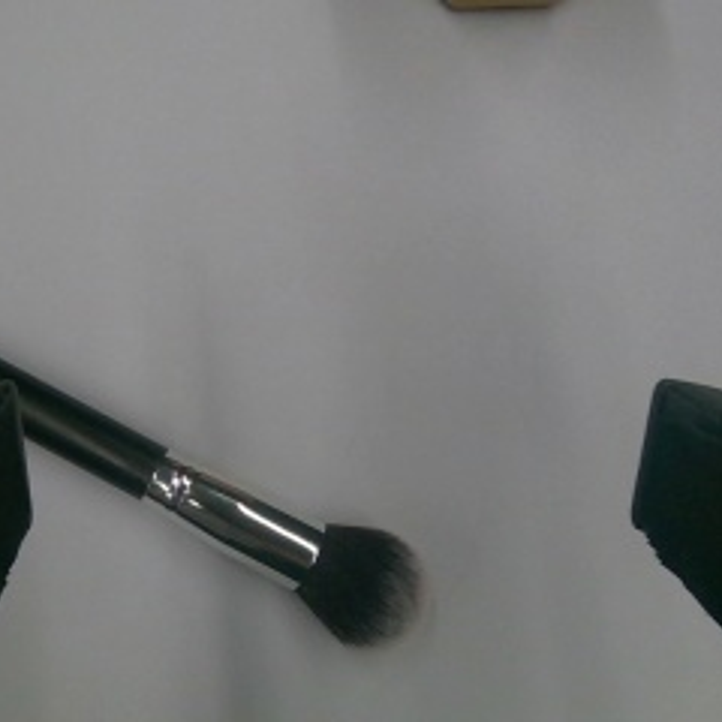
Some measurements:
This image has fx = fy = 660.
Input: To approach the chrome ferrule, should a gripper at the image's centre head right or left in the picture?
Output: left
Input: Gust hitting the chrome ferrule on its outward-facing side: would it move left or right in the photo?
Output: right
